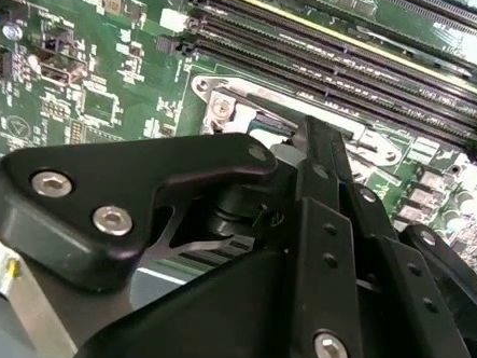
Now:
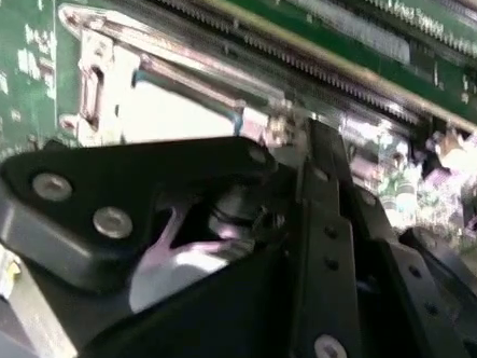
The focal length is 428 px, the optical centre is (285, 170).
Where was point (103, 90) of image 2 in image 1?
hidden
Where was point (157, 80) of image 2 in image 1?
[268, 127]
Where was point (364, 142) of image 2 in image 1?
[429, 160]
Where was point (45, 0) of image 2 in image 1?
[182, 74]
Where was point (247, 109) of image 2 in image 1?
hidden
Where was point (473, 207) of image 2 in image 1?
out of view
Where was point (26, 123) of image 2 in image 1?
hidden
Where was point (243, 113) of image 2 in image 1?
hidden
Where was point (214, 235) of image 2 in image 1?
on the gripper
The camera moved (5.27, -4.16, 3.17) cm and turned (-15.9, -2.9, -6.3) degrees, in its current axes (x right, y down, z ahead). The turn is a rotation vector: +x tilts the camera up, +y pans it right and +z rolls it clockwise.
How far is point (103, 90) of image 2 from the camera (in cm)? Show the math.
In image 1: hidden, so can't triangulate
Depth ≈ 16.1 cm
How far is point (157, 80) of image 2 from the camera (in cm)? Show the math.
In image 1: (268, 127)
Lens distortion: small
With the camera's turn undone = (268, 127) rotated by (15.9, 2.9, 6.3) degrees = (301, 0)
Parallax in x = 301 - 157 = 144 px
Pixels from centre = 301 - 285 = 16 px
Depth = (focal length · move right - pixels from centre · move ahead) / parallax = (428 · 5.27 - 16 · 3.17) / 144 = (2255.56 - 50.72) / 144 = 2204.84 / 144 = 15.3 cm
